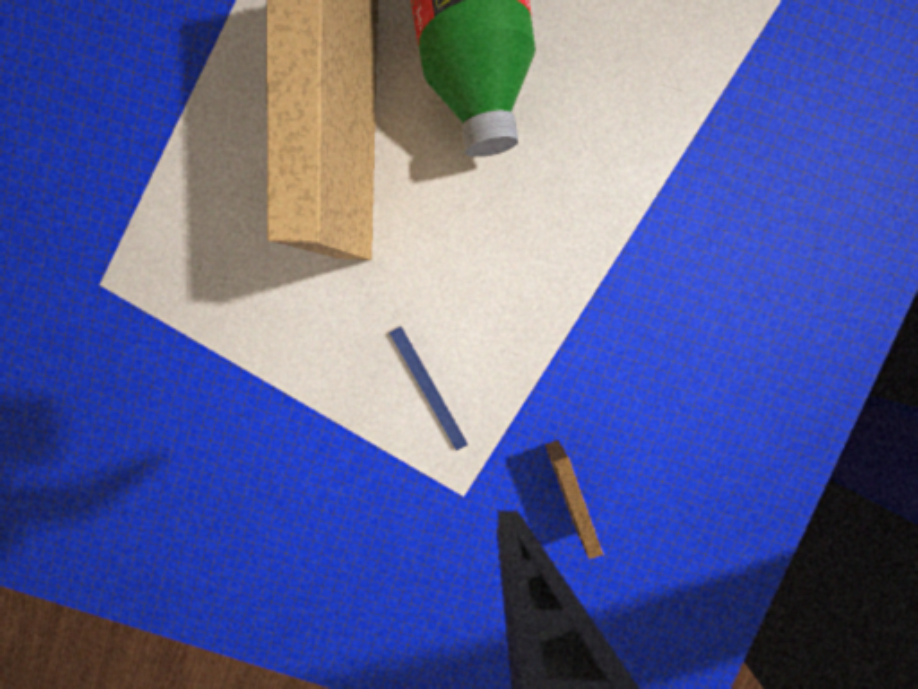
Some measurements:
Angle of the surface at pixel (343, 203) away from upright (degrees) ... 0
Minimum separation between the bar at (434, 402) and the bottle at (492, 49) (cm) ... 11
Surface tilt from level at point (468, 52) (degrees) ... 35
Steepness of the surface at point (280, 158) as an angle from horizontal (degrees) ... 0
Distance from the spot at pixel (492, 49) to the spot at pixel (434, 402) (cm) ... 20
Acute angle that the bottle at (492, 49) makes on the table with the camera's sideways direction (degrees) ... 80
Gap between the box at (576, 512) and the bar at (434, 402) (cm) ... 5
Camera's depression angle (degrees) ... 83
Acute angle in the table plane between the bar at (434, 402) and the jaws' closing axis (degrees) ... 61
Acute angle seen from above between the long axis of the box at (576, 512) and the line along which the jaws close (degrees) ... 69
